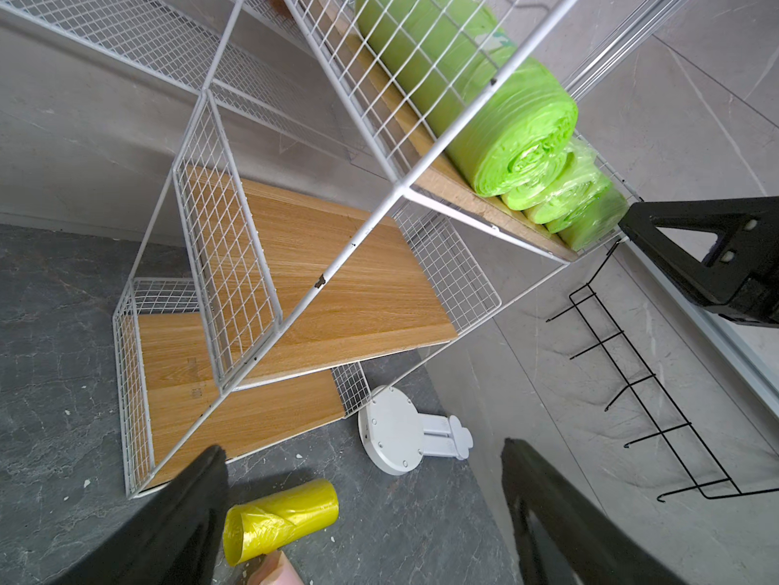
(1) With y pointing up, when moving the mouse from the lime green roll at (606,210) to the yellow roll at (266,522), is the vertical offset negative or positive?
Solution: Negative
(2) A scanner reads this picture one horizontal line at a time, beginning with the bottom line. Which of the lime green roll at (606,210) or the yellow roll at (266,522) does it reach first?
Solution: The yellow roll
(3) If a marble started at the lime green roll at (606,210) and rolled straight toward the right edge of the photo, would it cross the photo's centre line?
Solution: No
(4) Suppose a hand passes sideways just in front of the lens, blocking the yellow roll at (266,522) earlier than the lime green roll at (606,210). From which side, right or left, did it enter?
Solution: Left
